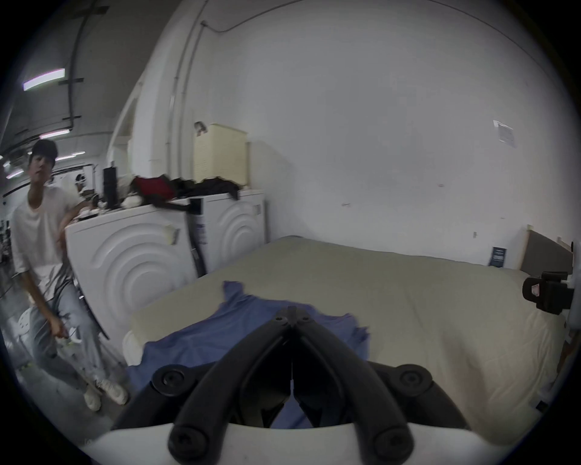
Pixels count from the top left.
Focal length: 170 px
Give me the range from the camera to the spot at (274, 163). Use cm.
127.7 centimeters from the camera.
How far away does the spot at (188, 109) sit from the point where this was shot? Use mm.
The spot at (188, 109) sits about 1244 millimeters away.
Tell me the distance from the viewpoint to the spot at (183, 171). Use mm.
That's 1417 millimeters.
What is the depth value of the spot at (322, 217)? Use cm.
About 121.1 centimeters.
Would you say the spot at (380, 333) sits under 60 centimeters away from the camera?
yes
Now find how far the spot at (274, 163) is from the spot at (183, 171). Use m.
roughly 0.936 meters
